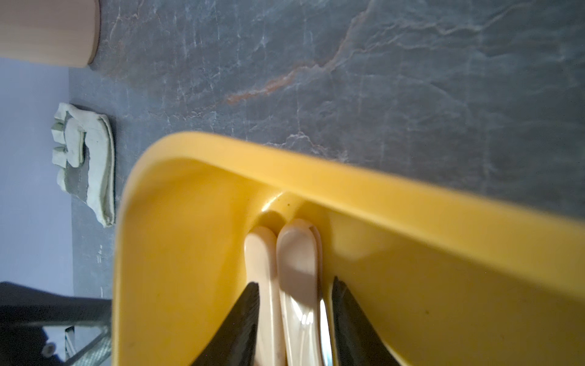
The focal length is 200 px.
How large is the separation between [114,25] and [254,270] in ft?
0.931

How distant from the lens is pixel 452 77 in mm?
71

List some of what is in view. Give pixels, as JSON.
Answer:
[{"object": "yellow box", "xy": [316, 168]}]

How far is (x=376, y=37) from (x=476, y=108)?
44mm

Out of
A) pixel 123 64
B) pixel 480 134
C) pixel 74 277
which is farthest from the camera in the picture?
pixel 74 277

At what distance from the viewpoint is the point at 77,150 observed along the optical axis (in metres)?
0.279

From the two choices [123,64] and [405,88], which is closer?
[405,88]

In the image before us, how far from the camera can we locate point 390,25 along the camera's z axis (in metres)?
0.080

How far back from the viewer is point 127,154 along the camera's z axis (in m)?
0.219

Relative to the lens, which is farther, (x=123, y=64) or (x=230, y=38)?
(x=123, y=64)

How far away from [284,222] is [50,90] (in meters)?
0.475

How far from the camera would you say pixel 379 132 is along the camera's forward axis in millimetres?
84

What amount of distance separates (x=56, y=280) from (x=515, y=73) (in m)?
0.656

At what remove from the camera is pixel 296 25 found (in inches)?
4.00

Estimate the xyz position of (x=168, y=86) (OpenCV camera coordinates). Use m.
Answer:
(-0.102, -0.071, 0.167)

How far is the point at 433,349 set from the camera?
0.076 m

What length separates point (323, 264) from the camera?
95 millimetres

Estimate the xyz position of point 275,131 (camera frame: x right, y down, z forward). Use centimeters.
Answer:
(-0.9, -2.4, 11.3)
